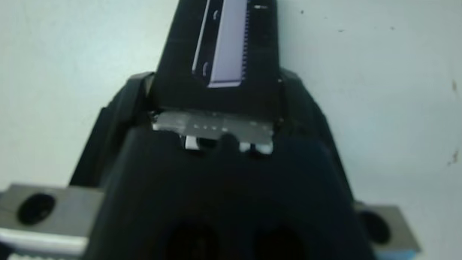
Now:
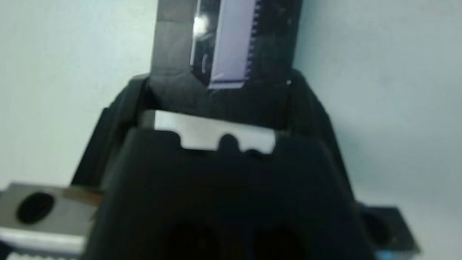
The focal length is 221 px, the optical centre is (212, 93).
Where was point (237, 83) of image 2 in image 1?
moved
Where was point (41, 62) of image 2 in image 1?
[92, 114]
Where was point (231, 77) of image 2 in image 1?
moved
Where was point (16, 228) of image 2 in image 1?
on the gripper
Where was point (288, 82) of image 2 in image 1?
moved
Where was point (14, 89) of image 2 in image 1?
[71, 132]
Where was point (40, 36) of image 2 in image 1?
[93, 96]
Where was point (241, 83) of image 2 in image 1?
moved
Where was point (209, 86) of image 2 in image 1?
moved
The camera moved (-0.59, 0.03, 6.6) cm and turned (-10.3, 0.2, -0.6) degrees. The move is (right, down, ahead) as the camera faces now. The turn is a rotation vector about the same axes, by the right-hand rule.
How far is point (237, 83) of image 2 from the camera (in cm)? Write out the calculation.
Same point in image 1: it moved, so can't triangulate
Depth by eye: about 9.1 cm
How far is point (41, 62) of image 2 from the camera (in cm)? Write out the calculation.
Same point in image 1: (92, 114)
Lens distortion: small
Without the rotation = (92, 114) rotated by (10.3, -0.2, 0.6) degrees = (91, 73)
Shift in x = 91 - 41 = 50 px
Pixels from centre = 91 - 212 = -121 px
Depth = (focal length * move right - pixels from centre * move ahead) / shift = (221 * (-0.59) - (-121) * 6.6) / 50 = (-130.39 - (-798.6)) / 50 = 668.21 / 50 = 13.4 cm
